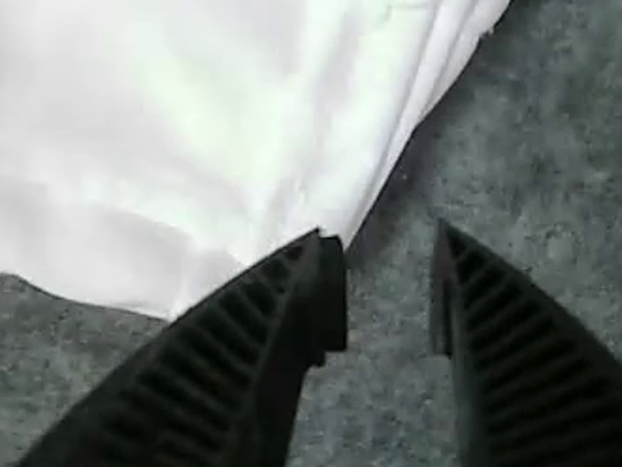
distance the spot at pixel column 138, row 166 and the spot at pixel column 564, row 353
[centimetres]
approx. 9.9 cm
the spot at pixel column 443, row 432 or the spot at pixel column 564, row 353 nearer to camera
the spot at pixel column 564, row 353
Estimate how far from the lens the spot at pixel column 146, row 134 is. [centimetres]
approx. 16.9 cm
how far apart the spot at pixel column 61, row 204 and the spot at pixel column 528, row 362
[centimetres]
approx. 10.9 cm
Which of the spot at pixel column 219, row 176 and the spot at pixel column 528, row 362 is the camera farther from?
the spot at pixel column 219, row 176
